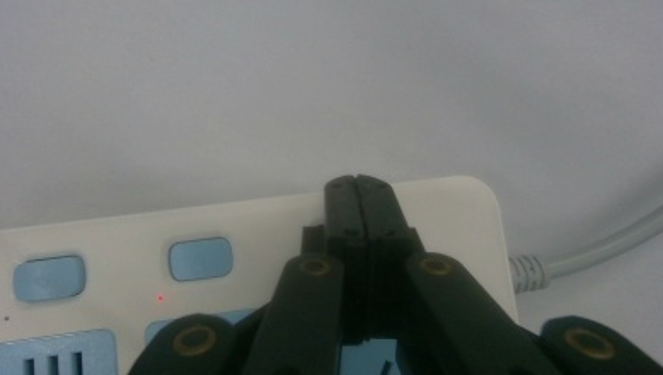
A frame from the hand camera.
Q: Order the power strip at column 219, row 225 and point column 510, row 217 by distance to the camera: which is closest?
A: The power strip at column 219, row 225.
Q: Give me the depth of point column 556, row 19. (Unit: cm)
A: 16.0 centimeters.
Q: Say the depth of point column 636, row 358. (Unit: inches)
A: 2.1 inches.
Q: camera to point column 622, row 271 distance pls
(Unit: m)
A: 0.149 meters.
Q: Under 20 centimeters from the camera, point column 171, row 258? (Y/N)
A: Y.
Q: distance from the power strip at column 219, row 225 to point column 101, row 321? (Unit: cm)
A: 4.2 centimeters.
